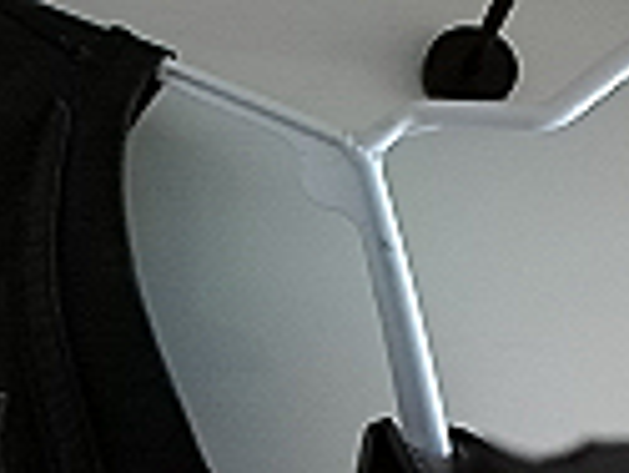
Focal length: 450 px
### Find the distance between the spot near (470, 57) and the camera. No need to be exact. Tell me briefly.
22 cm or so.

### Now find how far the spot at (309, 32) is from the spot near (470, 57). No need to be exact. Tell me briefly.
It's about 9 cm.

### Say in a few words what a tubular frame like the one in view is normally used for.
Supporting or holding things up

### How far do you reckon the spot at (183, 103) is from the spot at (415, 249)? No need to be exact. Tell me briefly.
It comes to 14 cm.

### Compared with the spot at (415, 249), is the spot at (309, 32) closer to the camera?
no

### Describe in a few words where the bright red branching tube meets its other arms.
The tube is silver, not red; they meet near the upper middle.

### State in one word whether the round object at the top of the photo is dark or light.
Dark

